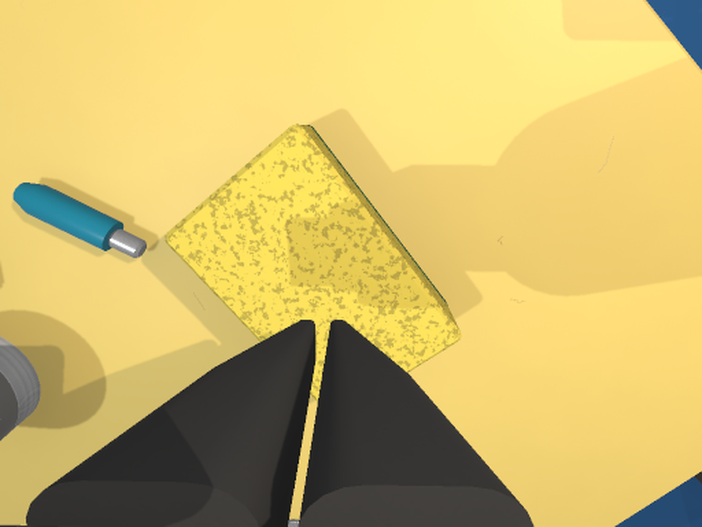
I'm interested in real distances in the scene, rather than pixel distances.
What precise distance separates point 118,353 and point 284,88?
6.26 inches

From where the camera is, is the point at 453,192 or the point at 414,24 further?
the point at 453,192

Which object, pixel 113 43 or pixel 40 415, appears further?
pixel 40 415

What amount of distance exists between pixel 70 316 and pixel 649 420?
0.310 m

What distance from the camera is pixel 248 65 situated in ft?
0.528

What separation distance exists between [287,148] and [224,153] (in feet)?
0.158

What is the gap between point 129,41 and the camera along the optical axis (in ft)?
0.523

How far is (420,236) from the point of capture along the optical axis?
183mm

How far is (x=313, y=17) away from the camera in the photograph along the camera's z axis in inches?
6.10

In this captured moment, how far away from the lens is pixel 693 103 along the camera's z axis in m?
0.161

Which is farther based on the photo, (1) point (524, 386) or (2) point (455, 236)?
(1) point (524, 386)

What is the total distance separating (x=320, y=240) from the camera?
150mm

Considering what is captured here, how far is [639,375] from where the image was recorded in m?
0.204

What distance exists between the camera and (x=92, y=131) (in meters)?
0.171

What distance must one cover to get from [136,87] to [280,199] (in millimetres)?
84

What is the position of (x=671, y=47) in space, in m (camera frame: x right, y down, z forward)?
(0.126, -0.085, 0.155)

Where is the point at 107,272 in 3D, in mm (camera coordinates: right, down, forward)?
(-119, 4, 193)
